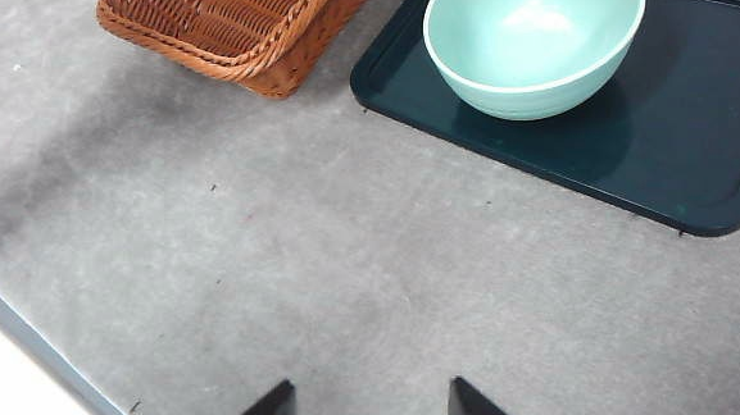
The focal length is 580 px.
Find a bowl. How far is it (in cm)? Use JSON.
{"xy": [532, 36], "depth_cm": 37.6}
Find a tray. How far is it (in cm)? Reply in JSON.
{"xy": [667, 132], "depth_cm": 32.7}
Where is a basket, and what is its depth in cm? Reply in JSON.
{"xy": [244, 12], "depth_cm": 48.1}
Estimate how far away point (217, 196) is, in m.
0.41
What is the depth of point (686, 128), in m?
0.33
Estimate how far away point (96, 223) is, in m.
0.43
